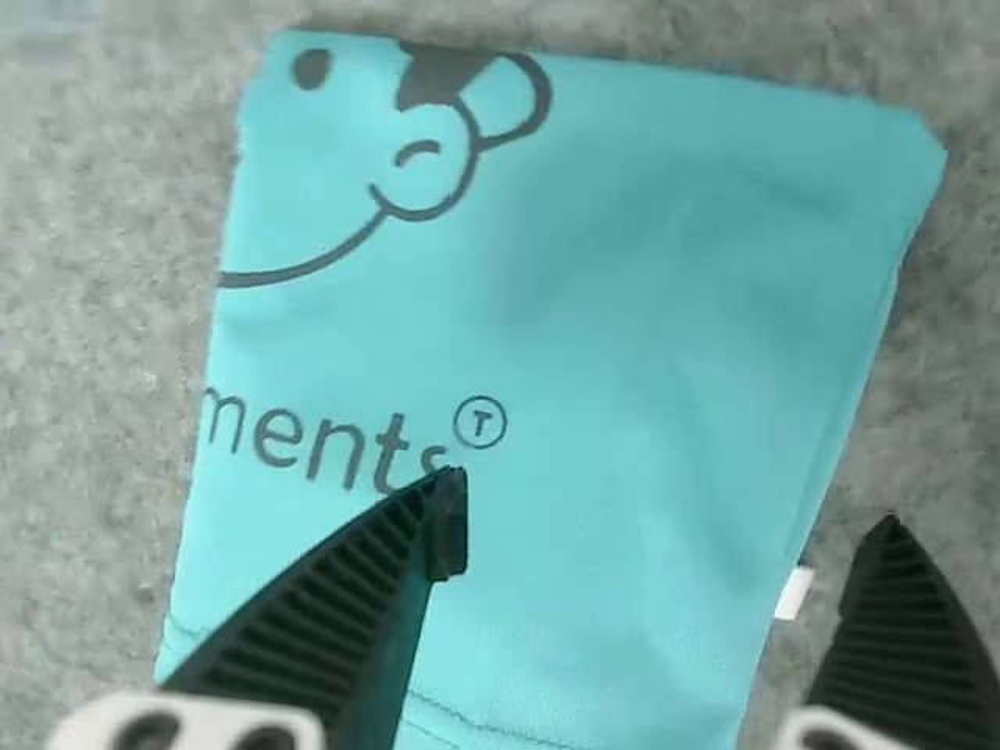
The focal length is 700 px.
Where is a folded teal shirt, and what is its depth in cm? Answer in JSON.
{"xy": [625, 299], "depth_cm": 16.4}
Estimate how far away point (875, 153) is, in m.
0.151
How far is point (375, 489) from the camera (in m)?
0.182
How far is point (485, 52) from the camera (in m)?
0.165
